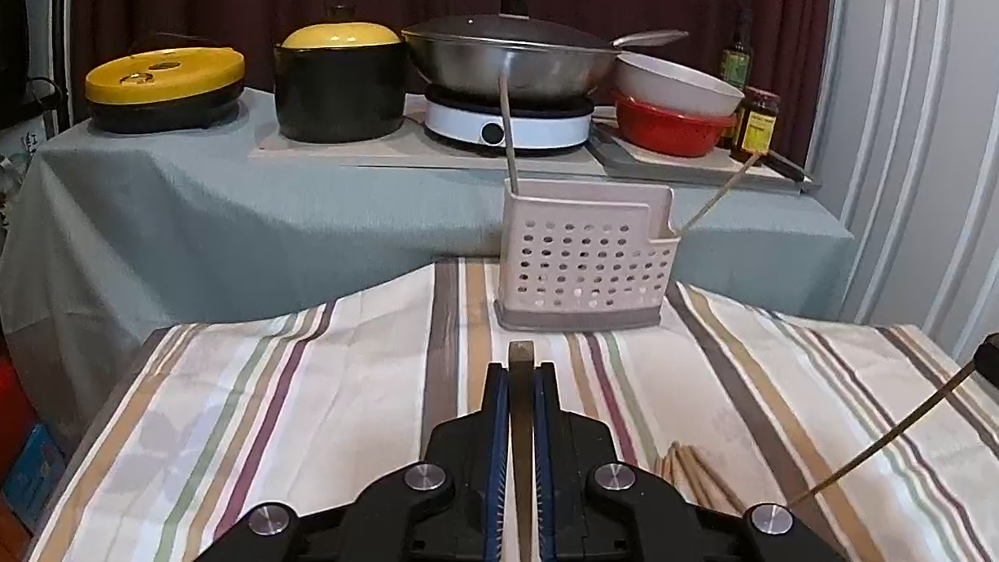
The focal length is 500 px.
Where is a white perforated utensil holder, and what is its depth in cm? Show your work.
Location: (586, 249)
Edge pixels: (584, 329), (592, 181)
Size in the image = √((592 − 584)² + (329 − 181)²) = 148 px
Actual size ≈ 15.7 cm
Distance = focal length × actual size ÷ size in the image = 500 × 15.7 ÷ 148 = 53.0 cm
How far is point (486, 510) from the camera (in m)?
0.074
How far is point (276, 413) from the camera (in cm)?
37.1
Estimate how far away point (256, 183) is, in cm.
58.3
